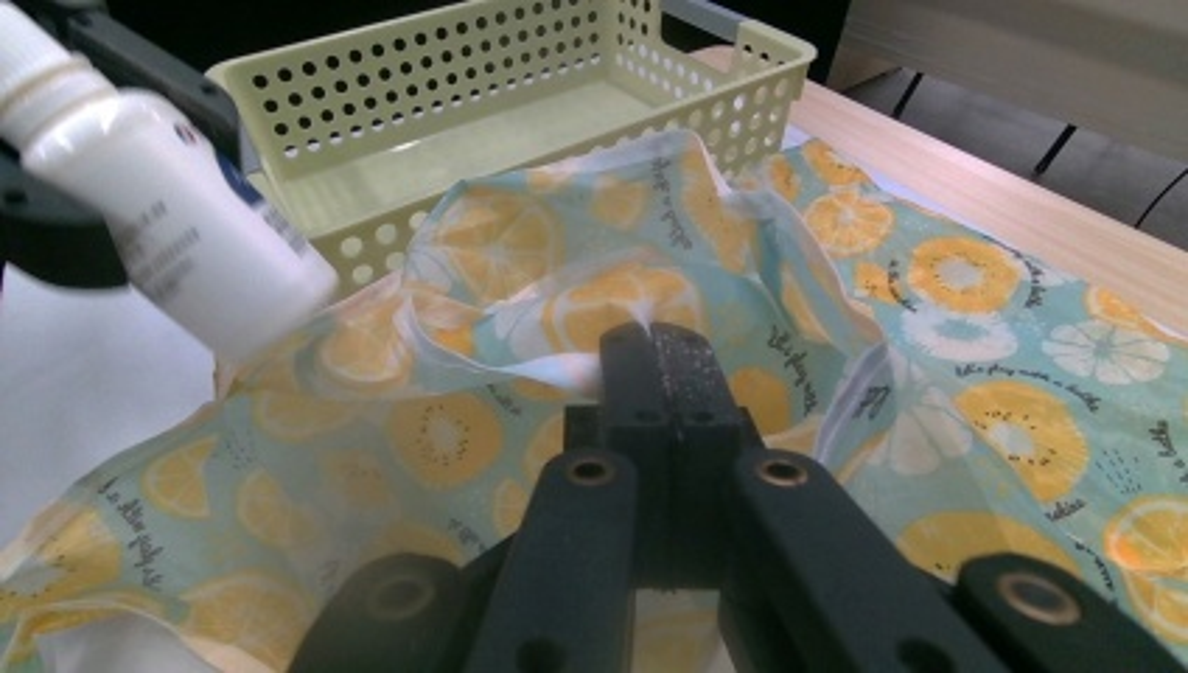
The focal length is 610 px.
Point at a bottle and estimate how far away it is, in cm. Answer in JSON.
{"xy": [163, 234], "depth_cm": 11.3}
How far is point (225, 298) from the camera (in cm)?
12.5
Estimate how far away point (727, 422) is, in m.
0.08
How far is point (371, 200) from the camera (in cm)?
40.1
